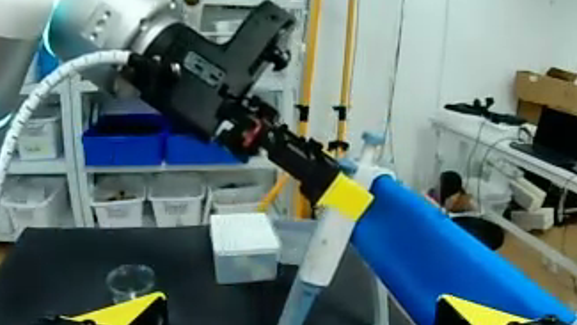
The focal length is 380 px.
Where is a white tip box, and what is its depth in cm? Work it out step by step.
Position in the image: (247, 245)
Edge pixels: (213, 250), (279, 244)
Apparent size = √((279 − 213)² + (250 − 244)²) = 66 px
Real size ≈ 10.4 cm
Distance from the camera = focal length × real size / apparent size = 380 × 10.4 / 66 = 59.9 cm
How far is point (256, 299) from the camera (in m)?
0.549
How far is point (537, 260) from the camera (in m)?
2.131
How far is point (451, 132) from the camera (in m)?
2.303
